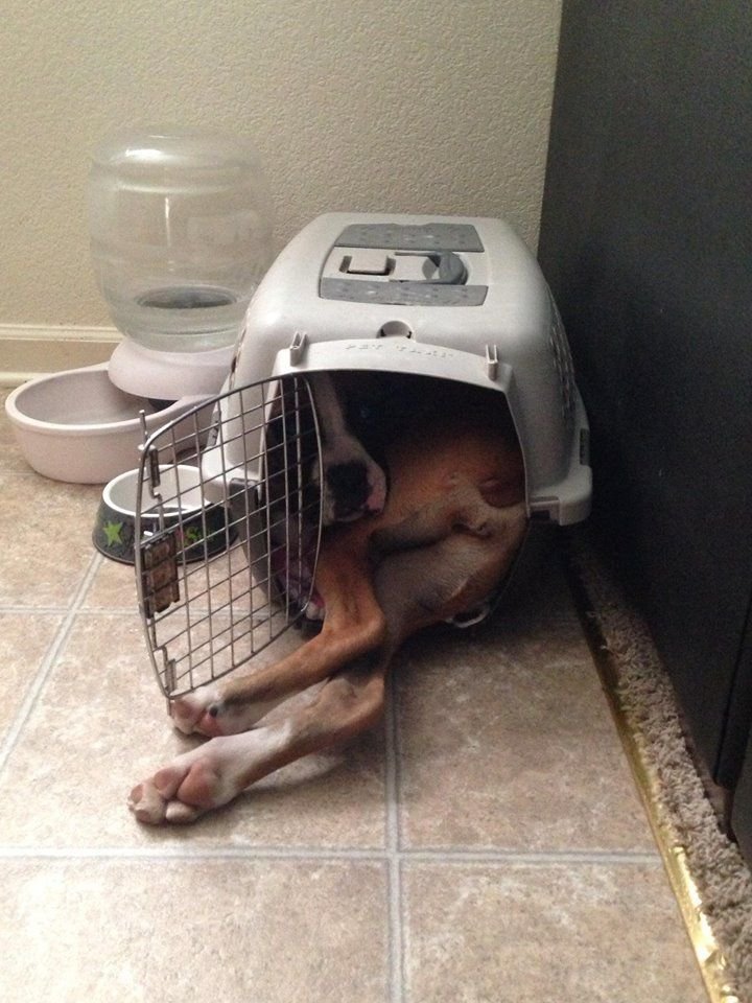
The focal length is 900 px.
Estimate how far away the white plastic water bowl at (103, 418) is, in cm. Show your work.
Edge pixels: (15, 437), (200, 400)
Actual span ~ 31.0 cm
Span in pixels = sqrt((200 - 15)**2 + (437 - 400)**2) = 189 px
Depth = focal length * actual span / span in pixels = 900 * 31.0 / 189 = 147.6 cm
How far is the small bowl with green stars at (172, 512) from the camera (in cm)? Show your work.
Edge pixels: (92, 530), (235, 530)
Actual span ~ 20.2 cm
Span in pixels = 235 - 92 = 143 px
Depth = focal length * actual span / span in pixels = 900 * 20.2 / 143 = 127.1 cm
